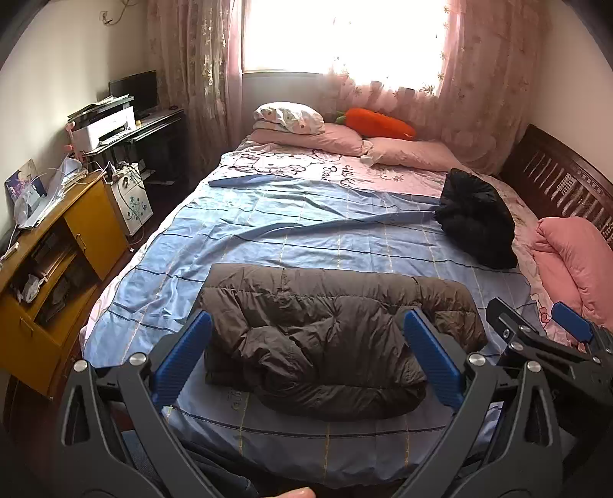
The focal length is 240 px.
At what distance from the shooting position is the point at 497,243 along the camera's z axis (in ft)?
2.368

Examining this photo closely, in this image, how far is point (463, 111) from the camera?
4.812 feet

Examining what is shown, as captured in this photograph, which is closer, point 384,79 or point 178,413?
point 178,413

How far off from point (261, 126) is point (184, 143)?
37.59 inches

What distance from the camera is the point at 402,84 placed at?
146.1 cm

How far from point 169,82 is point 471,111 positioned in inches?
108.58

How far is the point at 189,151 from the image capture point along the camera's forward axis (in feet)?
6.225

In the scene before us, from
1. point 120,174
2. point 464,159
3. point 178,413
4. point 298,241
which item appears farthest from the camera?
point 464,159

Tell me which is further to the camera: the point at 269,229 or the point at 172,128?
the point at 172,128

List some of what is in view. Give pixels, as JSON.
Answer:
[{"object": "brown puffer jacket", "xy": [330, 337]}, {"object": "yellow cabinet", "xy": [58, 261]}]

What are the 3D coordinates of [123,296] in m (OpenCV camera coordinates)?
(-0.529, 0.144, 0.517)

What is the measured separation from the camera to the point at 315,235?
745mm

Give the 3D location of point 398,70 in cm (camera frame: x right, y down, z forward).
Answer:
(72.7, -140.9, 139.6)

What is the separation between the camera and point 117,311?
0.474 metres

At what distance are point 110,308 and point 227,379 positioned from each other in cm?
41.7

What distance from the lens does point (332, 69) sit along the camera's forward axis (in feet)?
4.747

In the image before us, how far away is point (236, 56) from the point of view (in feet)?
4.632

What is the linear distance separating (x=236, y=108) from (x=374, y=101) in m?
1.145
